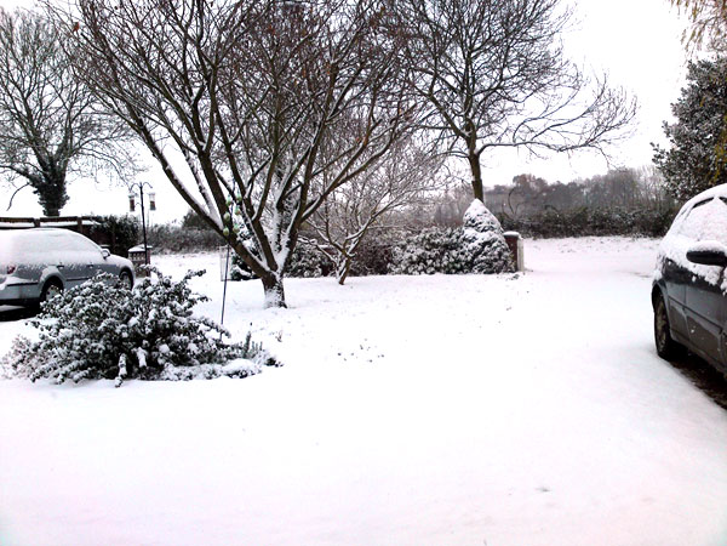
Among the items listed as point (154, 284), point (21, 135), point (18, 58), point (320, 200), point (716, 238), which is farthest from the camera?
point (21, 135)

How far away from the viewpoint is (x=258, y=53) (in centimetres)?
830

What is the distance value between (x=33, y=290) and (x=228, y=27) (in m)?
5.35

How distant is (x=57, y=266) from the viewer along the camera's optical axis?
9.79 metres

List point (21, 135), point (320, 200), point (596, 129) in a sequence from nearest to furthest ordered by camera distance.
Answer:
point (320, 200) < point (596, 129) < point (21, 135)

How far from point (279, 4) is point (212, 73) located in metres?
1.54

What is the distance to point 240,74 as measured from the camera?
8125 mm

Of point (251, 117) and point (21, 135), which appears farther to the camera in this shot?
point (21, 135)

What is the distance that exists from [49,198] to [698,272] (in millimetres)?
26292

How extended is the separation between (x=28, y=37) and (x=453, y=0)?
34.0 feet

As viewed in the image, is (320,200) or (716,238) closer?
(716,238)

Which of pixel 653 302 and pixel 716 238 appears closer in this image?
pixel 716 238

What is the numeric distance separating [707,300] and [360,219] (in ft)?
35.9

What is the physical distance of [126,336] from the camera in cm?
461

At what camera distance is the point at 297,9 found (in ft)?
26.9

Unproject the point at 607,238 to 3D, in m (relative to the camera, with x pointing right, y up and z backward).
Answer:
(11.50, 1.63, -26.11)

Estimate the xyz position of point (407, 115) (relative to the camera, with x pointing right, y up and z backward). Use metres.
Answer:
(0.80, 2.85, -10.07)

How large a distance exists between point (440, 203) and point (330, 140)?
21.0ft

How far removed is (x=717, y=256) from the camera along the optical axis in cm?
391

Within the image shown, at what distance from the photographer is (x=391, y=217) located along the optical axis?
16.0 m

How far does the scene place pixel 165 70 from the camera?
8414mm

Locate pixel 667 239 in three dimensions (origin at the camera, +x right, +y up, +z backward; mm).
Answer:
(3242, 356, -5922)

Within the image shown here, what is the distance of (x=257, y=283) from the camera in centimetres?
1453
